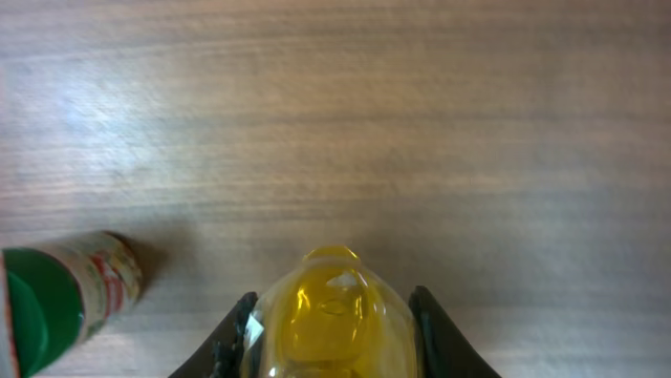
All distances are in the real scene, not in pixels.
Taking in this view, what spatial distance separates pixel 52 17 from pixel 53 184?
4.57 inches

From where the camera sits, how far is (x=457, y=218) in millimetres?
243

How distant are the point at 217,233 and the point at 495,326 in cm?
21.1

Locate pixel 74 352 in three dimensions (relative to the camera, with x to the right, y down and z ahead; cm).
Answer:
(-18.8, 11.6, 24.1)

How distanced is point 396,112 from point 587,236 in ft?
0.544

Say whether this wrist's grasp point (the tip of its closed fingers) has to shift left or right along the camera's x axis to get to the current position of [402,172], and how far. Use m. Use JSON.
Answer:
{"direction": "right", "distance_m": 0.047}

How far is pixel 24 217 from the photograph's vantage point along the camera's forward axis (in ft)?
0.780

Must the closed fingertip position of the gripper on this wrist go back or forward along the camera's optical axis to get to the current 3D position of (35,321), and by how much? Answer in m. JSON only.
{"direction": "forward", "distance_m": 0.061}

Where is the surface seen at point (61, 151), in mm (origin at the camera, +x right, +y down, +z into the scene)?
(-194, -27, 237)

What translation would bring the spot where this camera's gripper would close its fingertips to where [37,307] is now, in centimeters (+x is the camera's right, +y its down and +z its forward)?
(-13.9, 2.1, 6.2)

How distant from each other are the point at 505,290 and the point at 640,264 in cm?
10.1

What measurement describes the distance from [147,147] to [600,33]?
33.2 cm

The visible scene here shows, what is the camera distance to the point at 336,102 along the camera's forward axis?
0.785 feet

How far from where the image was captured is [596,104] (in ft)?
0.796

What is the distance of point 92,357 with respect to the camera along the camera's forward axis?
0.241 metres

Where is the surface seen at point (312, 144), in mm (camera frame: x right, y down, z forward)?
(-17, -32, 240)

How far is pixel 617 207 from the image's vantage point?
24.5 centimetres

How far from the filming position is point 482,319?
245mm

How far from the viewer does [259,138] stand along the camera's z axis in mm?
239

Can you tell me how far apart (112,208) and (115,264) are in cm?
4.7

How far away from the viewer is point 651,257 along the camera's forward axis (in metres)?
0.246

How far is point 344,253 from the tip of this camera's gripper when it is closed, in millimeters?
148
